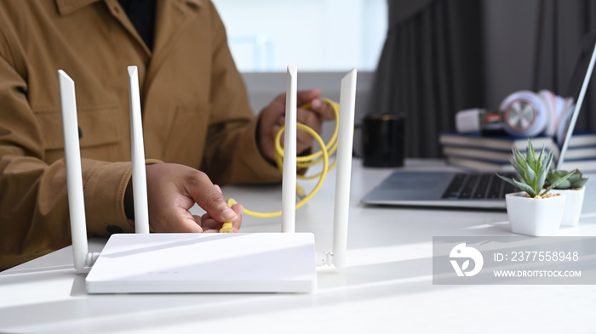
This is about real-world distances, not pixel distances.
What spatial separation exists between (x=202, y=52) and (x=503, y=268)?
85 centimetres

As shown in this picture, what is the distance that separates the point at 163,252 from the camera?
47cm

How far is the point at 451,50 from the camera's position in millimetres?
2006

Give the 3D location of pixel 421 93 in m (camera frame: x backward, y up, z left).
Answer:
(-2.10, 0.26, -0.44)

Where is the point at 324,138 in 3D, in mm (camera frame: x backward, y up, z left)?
(-980, 48, -45)

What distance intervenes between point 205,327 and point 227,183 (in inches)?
27.0

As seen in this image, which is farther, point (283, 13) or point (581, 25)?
point (283, 13)

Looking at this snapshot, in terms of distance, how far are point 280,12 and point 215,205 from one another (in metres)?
2.01

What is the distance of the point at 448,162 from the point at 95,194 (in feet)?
3.17

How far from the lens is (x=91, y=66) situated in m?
1.00

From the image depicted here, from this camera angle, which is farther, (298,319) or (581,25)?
(581,25)

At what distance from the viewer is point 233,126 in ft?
4.09

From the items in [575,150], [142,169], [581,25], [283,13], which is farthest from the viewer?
[283,13]

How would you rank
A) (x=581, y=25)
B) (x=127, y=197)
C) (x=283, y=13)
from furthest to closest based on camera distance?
(x=283, y=13), (x=581, y=25), (x=127, y=197)

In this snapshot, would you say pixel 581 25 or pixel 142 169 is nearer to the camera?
pixel 142 169

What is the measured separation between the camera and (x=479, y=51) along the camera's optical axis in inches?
78.0

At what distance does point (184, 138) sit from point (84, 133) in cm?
21

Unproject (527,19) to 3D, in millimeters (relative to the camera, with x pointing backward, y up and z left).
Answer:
(-1811, 452, -704)

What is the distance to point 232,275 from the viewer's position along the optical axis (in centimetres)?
44

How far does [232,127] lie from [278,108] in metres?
0.26

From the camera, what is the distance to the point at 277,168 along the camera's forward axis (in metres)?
1.02

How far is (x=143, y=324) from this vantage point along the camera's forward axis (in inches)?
15.1

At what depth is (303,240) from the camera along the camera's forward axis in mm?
493
